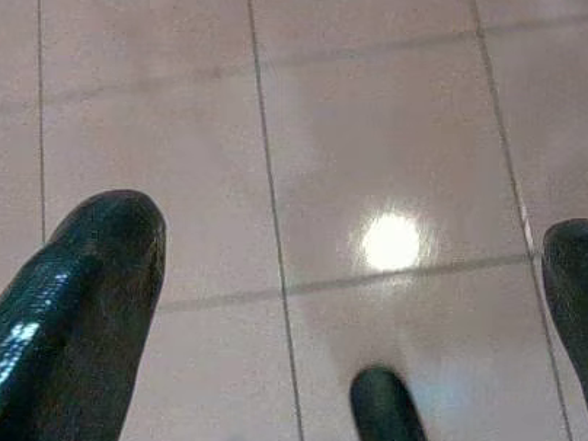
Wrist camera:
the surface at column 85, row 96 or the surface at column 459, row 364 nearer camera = surface at column 459, row 364
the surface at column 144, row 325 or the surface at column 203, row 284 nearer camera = surface at column 144, row 325
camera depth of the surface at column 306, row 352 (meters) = 0.684
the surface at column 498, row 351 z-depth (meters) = 0.659
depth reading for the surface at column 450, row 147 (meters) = 0.714
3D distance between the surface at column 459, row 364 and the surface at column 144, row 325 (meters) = 0.613
